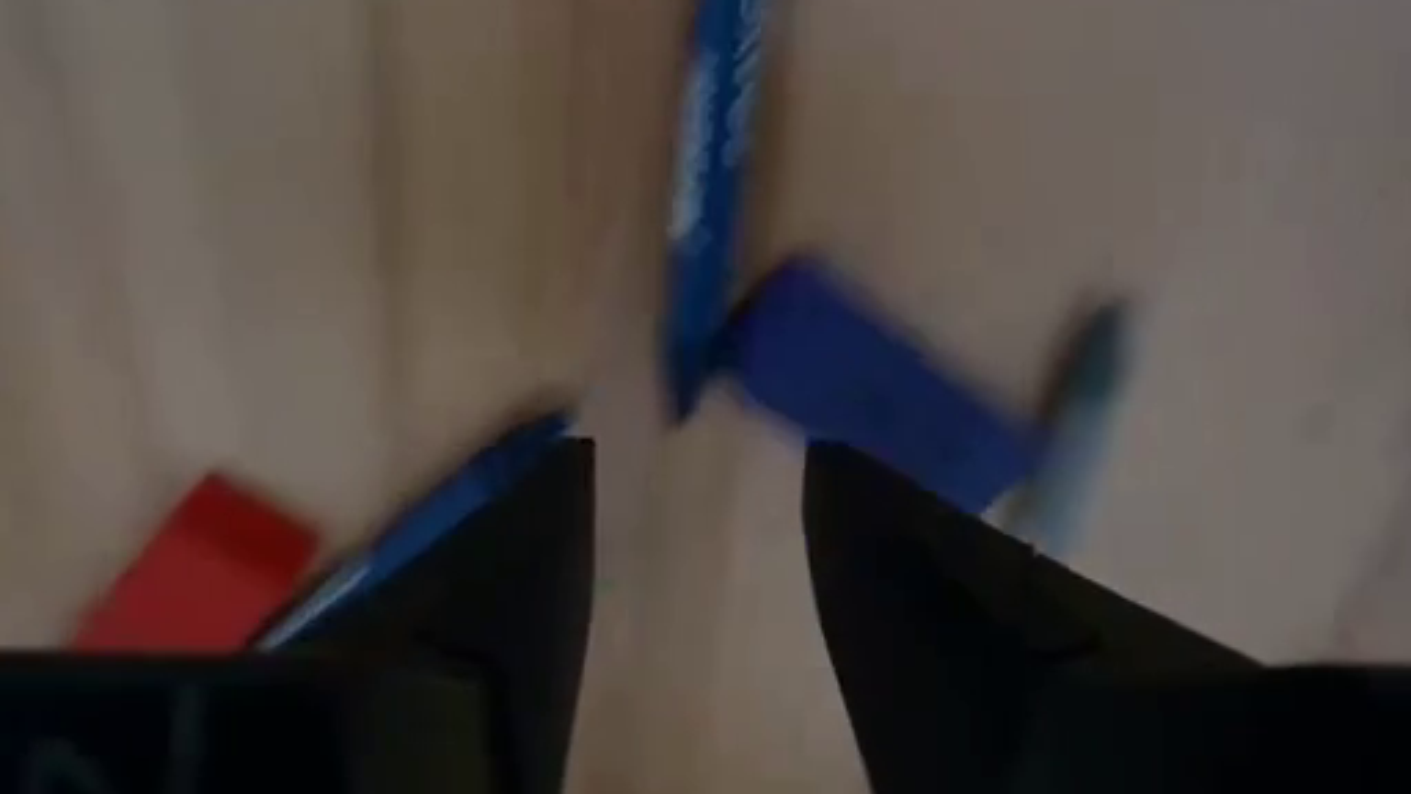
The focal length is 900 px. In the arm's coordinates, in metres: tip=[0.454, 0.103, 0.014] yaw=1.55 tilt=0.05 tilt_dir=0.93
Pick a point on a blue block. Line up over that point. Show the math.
Blue block: at (877, 381)
Where the gripper would land: (698, 411)
Offset right in the image ≈ 0.025 m
Offset up in the image ≈ 0.005 m
Image right, in the arm's axes = (cos(yaw), sin(yaw)) = (cos(1.55), sin(1.55)) = (0.021, 1.000)
Image up, in the arm's axes = (-sin(yaw), cos(yaw)) = (-1.000, 0.021)
Move = offset right × image right + offset up × image up = 0.025 × (0.021, 1.000) + 0.005 × (-1.000, 0.021) = (-0.004, 0.025) m
Target = tip + move = (0.454, 0.103) + (-0.004, 0.025) = (0.450, 0.128) m
Length of the move = √((-0.004)² + 0.025²) = 0.025 m
Lined up to begin with (within 0.02 m)? 0.025 ≥ 0.02, so no
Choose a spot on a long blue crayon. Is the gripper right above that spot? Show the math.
Long blue crayon: at (728, 106)
Where the gripper would land: (698, 411)
Offset right in the image ≈ 0.002 m
Offset up in the image ≈ 0.044 m
Image right, in the arm's axes = (cos(yaw), sin(yaw)) = (cos(1.55), sin(1.55)) = (0.021, 1.000)
Image up, in the arm's axes = (-sin(yaw), cos(yaw)) = (-1.000, 0.021)
Move = offset right × image right + offset up × image up = 0.002 × (0.021, 1.000) + 0.044 × (-1.000, 0.021) = (-0.044, 0.003) m
Target = tip + move = (0.454, 0.103) + (-0.044, 0.003) = (0.410, 0.106) m
Length of the move = √((-0.044)² + 0.003²) = 0.044 m
Lined up (within 0.02 m)? 0.044 ≥ 0.02, so no
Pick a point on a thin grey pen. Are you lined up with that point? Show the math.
Thin grey pen: at (1073, 425)
Where the gripper would land: (698, 411)
Offset right in the image ≈ 0.058 m
Offset up in the image ≈ -0.007 m
Image right, in the arm's axes = (cos(yaw), sin(yaw)) = (cos(1.55), sin(1.55)) = (0.021, 1.000)
Image up, in the arm's axes = (-sin(yaw), cos(yaw)) = (-1.000, 0.021)
Move = offset right × image right + offset up × image up = 0.058 × (0.021, 1.000) + (-0.007) × (-1.000, 0.021) = (0.008, 0.058) m
Target = tip + move = (0.454, 0.103) + (0.008, 0.058) = (0.462, 0.161) m
Length of the move = √(0.008² + 0.058²) = 0.059 m
Lined up (within 0.02 m)? 0.059 ≥ 0.02, so no
